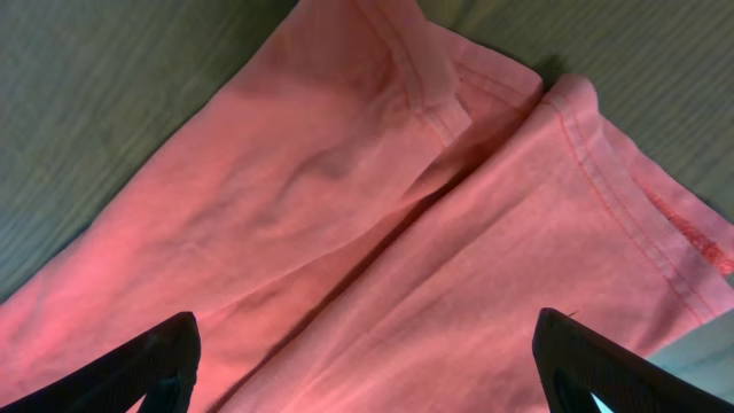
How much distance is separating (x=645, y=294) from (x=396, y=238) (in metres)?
0.13

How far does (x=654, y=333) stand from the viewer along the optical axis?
0.19 metres

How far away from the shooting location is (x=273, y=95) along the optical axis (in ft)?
0.61

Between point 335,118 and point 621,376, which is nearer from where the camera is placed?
point 621,376

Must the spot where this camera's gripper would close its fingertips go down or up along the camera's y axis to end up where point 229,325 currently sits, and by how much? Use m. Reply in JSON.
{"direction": "down", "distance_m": 0.040}

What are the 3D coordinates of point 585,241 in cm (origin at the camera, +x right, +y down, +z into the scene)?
(11.4, 1.9, 19.0)

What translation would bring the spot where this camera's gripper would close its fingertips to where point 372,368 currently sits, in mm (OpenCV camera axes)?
(5, 64, 130)

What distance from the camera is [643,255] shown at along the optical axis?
187mm

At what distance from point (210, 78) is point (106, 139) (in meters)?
0.08

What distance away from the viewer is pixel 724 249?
177 mm

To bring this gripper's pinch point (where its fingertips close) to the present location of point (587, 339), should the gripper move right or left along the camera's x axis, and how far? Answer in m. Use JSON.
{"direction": "right", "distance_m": 0.046}

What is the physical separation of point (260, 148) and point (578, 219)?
0.552 feet

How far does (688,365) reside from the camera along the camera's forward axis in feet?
0.66

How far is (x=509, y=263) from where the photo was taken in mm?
197

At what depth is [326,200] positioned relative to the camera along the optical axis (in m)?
0.18

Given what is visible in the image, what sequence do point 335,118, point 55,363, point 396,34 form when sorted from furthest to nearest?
1. point 55,363
2. point 335,118
3. point 396,34

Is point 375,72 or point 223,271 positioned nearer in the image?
point 375,72

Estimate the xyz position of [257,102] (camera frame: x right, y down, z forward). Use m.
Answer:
(-0.055, -0.053, 0.191)

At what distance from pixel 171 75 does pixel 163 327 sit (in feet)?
0.57

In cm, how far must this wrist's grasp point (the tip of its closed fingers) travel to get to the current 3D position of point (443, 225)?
11.1

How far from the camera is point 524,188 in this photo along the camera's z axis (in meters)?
0.18

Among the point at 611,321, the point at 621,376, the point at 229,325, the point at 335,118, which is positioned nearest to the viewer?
the point at 621,376

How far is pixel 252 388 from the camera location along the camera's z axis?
237mm

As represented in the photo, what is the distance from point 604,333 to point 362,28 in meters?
0.20

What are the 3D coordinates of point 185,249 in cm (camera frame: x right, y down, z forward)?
(-10.6, 2.7, 22.1)

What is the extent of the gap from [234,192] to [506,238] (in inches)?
5.82

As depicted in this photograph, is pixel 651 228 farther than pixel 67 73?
No
